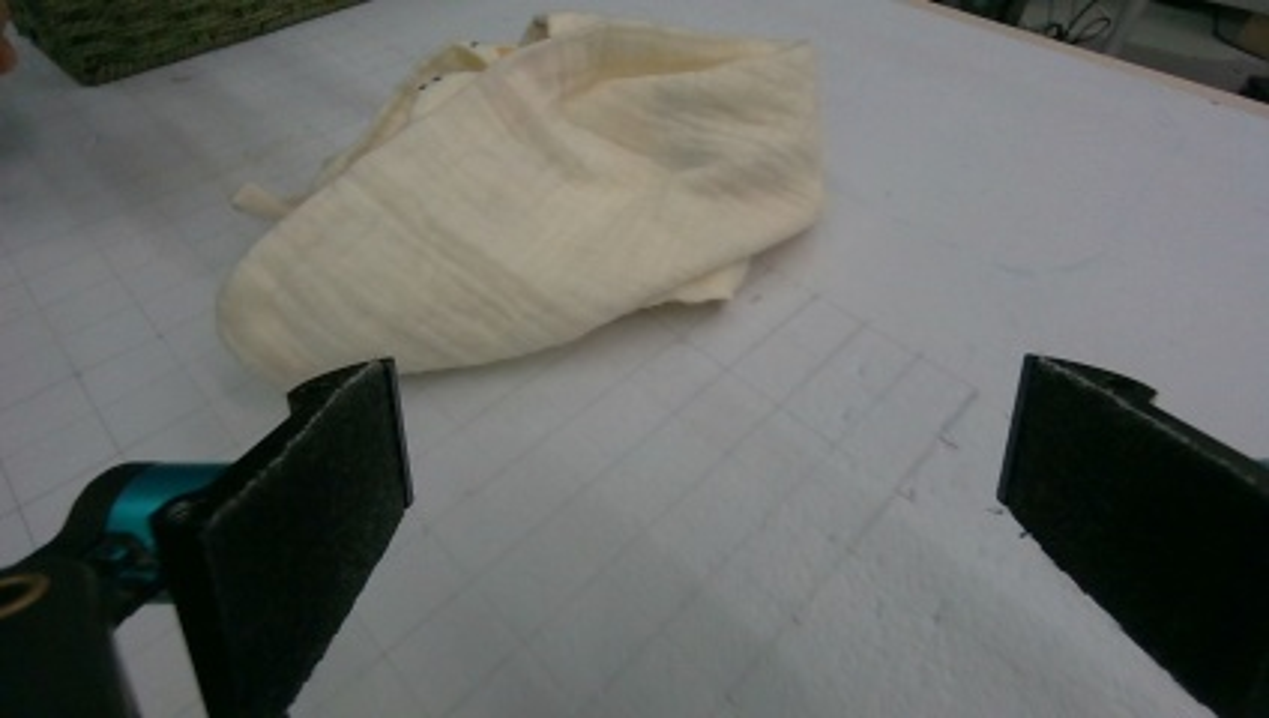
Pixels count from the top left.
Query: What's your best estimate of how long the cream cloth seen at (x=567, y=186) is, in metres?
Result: 0.184 m.
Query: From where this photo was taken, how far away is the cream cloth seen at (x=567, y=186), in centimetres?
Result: 20.5 cm.
